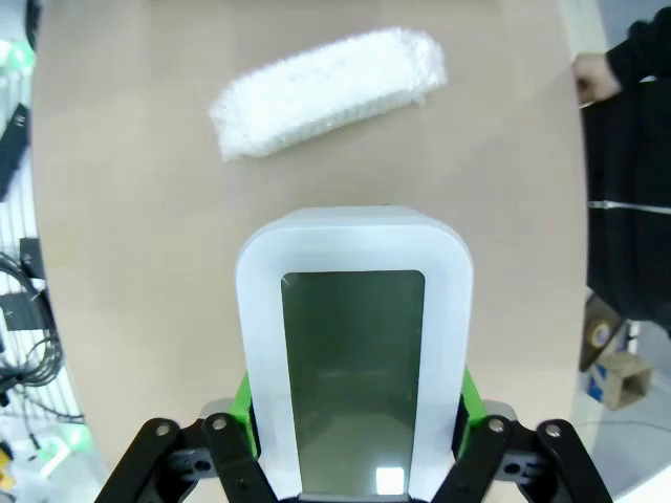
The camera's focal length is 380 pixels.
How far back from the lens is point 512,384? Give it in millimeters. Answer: Around 389 millimeters.
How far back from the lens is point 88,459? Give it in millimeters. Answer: Around 496 millimeters.
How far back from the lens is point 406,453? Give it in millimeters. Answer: Around 110 millimeters.
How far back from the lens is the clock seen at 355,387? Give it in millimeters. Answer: Around 105 millimeters.
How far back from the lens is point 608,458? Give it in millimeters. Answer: Around 1516 millimeters.
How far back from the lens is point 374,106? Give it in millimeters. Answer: Around 280 millimeters.
